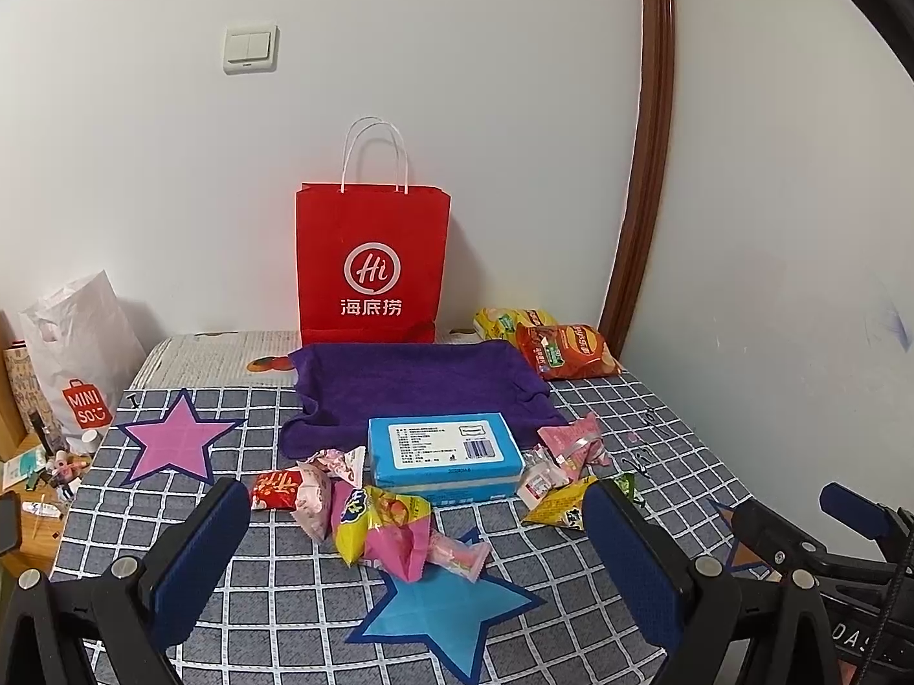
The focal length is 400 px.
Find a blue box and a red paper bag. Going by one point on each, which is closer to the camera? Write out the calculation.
Blue box: at (447, 460), depth ≈ 39.5 cm
Red paper bag: at (367, 244), depth ≈ 56.3 cm
Comparison: 39.5 < 56.3
Answer: blue box
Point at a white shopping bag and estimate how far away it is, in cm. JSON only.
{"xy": [87, 354], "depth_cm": 48.7}
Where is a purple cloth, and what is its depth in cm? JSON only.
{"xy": [350, 383], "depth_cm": 58.7}
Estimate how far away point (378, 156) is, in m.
0.606
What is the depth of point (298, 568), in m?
0.324
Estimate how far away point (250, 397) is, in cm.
53.0
